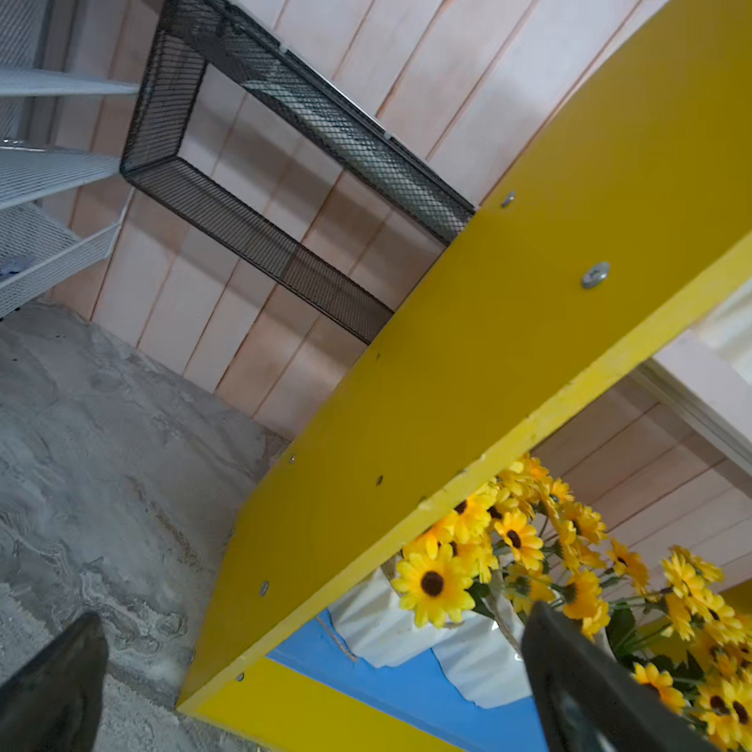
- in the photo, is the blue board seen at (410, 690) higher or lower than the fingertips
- lower
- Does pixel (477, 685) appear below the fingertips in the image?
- yes
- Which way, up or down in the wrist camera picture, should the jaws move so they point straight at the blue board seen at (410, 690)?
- down
